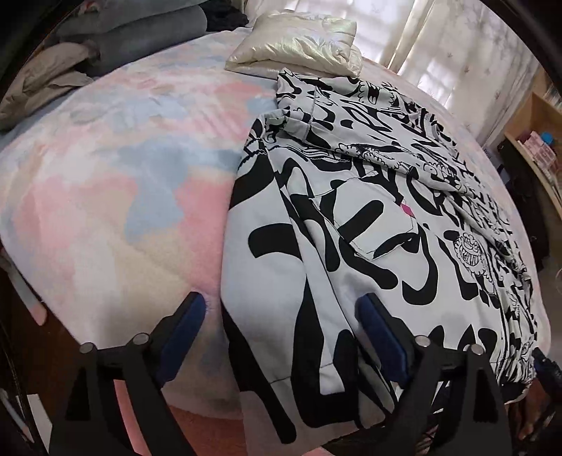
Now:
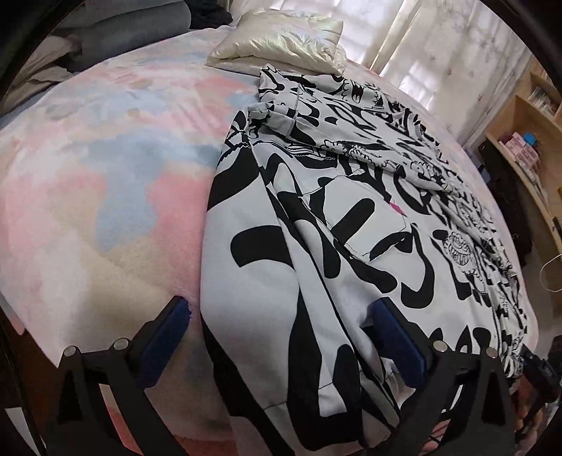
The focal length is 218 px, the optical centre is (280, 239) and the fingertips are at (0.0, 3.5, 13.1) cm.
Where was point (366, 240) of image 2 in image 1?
[372, 239]
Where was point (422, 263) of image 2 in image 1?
[426, 263]
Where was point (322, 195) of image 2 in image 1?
[334, 196]
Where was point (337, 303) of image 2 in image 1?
[338, 294]
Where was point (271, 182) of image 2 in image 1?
[285, 186]
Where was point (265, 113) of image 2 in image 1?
[282, 119]
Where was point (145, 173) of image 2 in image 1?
[171, 176]
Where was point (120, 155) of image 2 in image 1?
[147, 160]
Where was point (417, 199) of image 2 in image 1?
[430, 200]
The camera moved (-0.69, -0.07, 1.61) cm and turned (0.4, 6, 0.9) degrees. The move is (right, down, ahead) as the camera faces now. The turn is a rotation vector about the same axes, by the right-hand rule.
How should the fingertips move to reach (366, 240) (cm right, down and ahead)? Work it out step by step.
In image 1: (372, 239)
Lens distortion: too large to triangulate
Estimated depth ≈ 14.3 cm
Right of the camera ≈ 6.0 cm
Down from the camera ≈ 0.1 cm
Offset = (right, down, depth) − fingertips = (6.0, 0.1, 14.3) − (0.0, 3.5, 13.1) = (6.0, -3.4, 1.2) cm
Would the fingertips close on that exact spot? no
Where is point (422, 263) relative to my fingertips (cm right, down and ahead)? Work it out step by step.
In image 1: (426, 263)
Lens distortion: too large to triangulate
Estimated depth ≈ 14.2 cm
Right of the camera ≈ 11.0 cm
Down from the camera ≈ 1.9 cm
Offset = (right, down, depth) − fingertips = (11.0, 1.9, 14.2) − (0.0, 3.5, 13.1) = (11.0, -1.6, 1.1) cm
Would the fingertips close on that exact spot? no
